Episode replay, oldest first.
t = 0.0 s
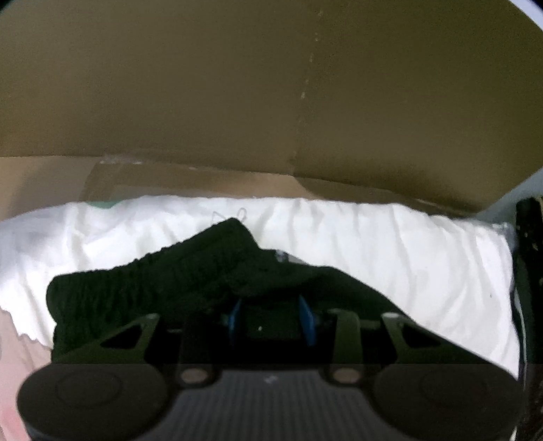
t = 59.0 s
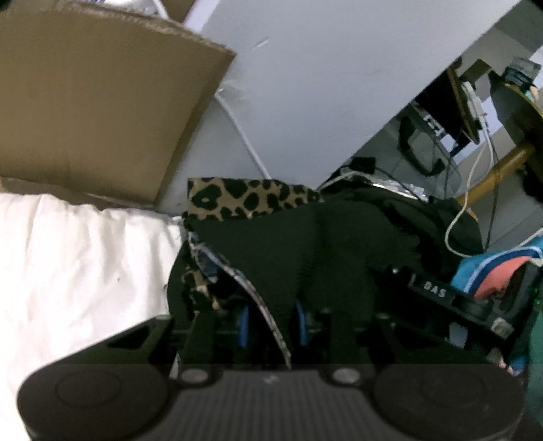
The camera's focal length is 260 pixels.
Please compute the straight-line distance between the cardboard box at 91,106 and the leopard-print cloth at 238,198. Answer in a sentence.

The cardboard box at 91,106 and the leopard-print cloth at 238,198 sit about 0.166 m from each other.

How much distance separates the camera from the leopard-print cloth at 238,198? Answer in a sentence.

The leopard-print cloth at 238,198 lies at roughly 0.242 m from the camera.

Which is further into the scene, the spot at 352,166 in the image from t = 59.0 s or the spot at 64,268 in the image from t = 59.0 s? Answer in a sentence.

Out of the spot at 352,166 in the image from t = 59.0 s and the spot at 64,268 in the image from t = 59.0 s, the one further from the camera is the spot at 352,166 in the image from t = 59.0 s.

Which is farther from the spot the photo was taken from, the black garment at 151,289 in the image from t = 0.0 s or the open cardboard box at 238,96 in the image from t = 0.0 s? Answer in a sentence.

Measured from the camera, the farther of the black garment at 151,289 in the image from t = 0.0 s and the open cardboard box at 238,96 in the image from t = 0.0 s is the open cardboard box.

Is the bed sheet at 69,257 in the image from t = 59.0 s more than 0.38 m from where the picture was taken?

nope

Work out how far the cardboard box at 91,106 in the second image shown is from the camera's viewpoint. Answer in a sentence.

The distance between the lens and the cardboard box at 91,106 in the second image shown is 0.167 m.

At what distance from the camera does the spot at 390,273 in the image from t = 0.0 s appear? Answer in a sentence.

Along the camera's viewing axis, the spot at 390,273 in the image from t = 0.0 s is 0.174 m out.

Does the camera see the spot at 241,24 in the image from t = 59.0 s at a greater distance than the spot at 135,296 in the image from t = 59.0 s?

nope

